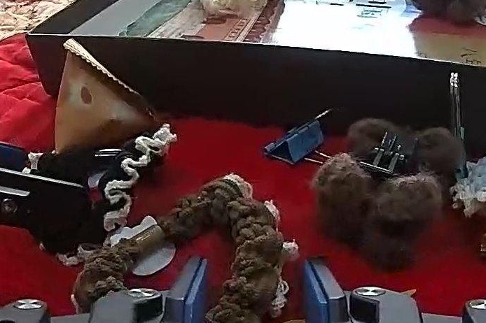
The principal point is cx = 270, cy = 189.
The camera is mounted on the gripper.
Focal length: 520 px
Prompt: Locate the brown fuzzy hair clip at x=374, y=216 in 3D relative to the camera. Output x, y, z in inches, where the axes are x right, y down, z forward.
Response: (1.5, 0.9, 6.5)

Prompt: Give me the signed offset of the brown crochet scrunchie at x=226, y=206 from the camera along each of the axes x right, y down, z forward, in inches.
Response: (-0.4, 0.8, 6.9)

